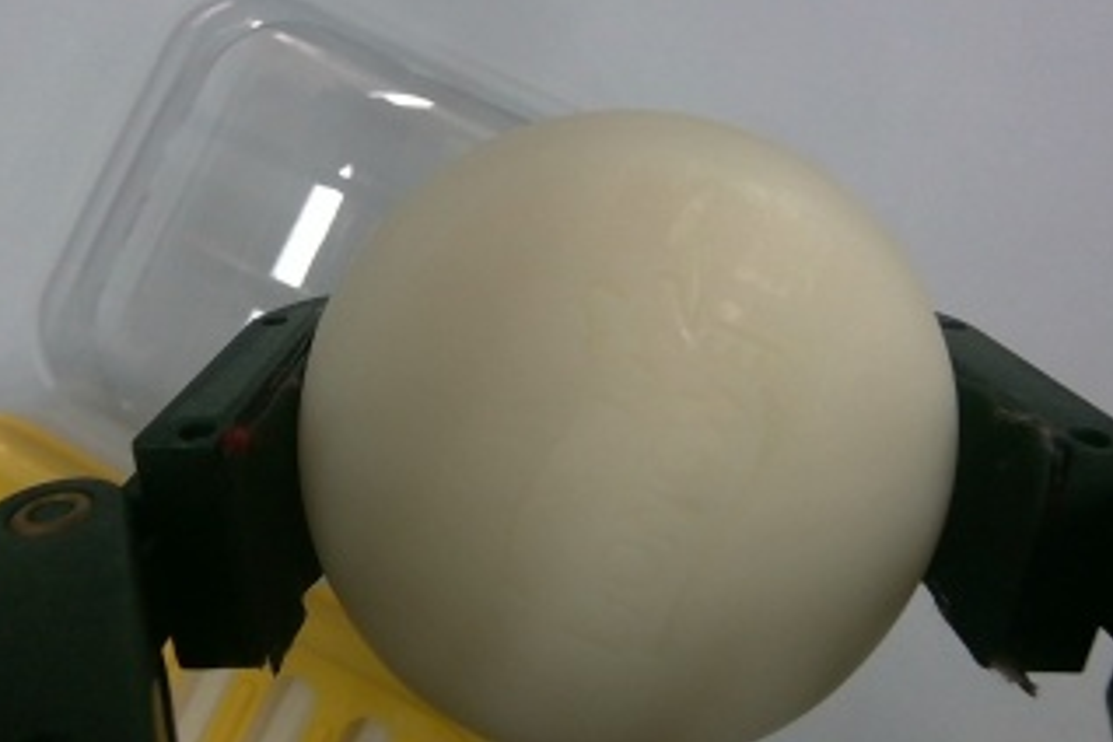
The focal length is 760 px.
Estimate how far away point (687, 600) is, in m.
0.07
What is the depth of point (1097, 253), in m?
0.16
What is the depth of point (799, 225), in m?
0.07
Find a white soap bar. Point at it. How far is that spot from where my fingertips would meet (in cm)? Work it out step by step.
Where the fingertips would meet: pixel (597, 376), depth ≈ 11.4 cm
White soap bar: pixel (628, 421), depth ≈ 6.6 cm
Forward = object depth - fingertip depth = 6.6 - 11.4 = -4.8 cm
Right of the fingertips ≈ -0.1 cm
Down from the fingertips ≈ 0.1 cm
Distance = sqrt(forward^2 + right^2 + down^2) = sqrt((-4.8)^2 + (-0.1)^2 + 0.1^2) = 4.8 cm
